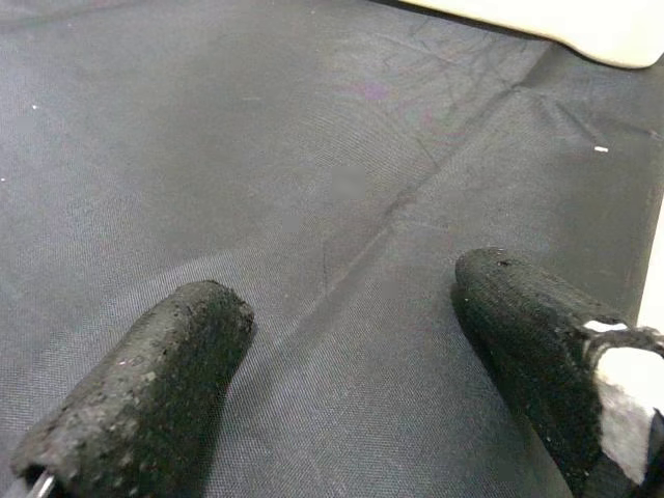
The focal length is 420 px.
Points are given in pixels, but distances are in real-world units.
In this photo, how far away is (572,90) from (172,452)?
0.693 ft

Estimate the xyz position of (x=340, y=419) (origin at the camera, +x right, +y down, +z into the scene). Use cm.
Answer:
(0.1, 3.7, 9.1)

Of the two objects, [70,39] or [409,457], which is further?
[70,39]

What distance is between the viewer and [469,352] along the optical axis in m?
0.102

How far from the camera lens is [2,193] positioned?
13.0 cm

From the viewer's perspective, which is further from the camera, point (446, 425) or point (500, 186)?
point (500, 186)

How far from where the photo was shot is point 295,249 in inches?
4.84

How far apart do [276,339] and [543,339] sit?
6.0 centimetres

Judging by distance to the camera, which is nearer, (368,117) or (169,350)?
(169,350)

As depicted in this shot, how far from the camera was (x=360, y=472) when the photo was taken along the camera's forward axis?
3.32 inches

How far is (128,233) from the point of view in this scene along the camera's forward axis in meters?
0.124

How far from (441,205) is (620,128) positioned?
0.325ft

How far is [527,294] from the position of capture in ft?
0.239

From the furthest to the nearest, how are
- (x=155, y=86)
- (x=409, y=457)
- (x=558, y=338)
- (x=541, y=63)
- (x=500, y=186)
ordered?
(x=541, y=63)
(x=155, y=86)
(x=500, y=186)
(x=409, y=457)
(x=558, y=338)

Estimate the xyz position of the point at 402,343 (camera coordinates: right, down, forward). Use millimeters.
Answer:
(16, 23, 104)

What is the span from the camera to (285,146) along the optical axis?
153mm

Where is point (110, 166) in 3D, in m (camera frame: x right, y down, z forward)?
(-0.075, -0.027, 0.140)

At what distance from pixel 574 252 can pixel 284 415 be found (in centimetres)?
9.5

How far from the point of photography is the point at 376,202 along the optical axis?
5.36 inches

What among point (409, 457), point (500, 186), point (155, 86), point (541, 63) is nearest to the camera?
point (409, 457)

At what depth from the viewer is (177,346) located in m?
0.069

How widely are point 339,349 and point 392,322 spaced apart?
1.6 cm

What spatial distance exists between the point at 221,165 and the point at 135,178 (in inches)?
1.10
